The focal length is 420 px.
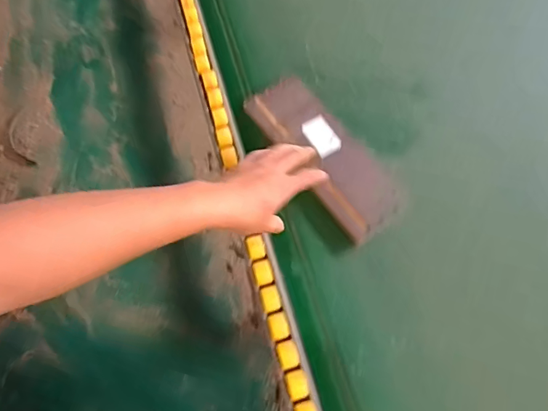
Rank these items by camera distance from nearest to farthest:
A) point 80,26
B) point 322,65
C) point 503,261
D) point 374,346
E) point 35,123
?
point 374,346
point 503,261
point 322,65
point 35,123
point 80,26

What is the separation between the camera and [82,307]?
4.433ft

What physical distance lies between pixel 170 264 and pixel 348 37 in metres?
0.943

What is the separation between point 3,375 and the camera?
124.3 cm

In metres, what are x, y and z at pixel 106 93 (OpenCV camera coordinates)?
(-0.680, -0.454, 1.683)

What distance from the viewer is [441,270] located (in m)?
0.665

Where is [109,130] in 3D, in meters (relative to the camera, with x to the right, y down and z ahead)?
(-0.613, -0.280, 1.550)

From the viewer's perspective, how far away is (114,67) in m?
1.714

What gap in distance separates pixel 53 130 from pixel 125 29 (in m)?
0.539

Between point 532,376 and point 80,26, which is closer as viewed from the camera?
point 532,376

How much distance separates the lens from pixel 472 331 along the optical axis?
64.2 centimetres

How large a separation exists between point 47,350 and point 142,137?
2.574 feet

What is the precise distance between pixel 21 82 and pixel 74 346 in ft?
3.355

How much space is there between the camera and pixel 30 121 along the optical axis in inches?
61.47

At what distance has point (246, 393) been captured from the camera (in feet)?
4.334

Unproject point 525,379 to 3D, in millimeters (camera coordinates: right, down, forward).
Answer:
(354, 244, 619)

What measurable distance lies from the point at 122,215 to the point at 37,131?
1.436 meters

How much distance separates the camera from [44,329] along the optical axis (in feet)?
4.272

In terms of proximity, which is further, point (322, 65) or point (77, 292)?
point (77, 292)

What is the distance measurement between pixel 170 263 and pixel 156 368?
0.334 meters

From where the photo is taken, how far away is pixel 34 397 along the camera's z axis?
1.259 metres

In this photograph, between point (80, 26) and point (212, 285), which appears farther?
point (80, 26)

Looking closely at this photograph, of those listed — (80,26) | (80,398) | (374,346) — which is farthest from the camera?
(80,26)
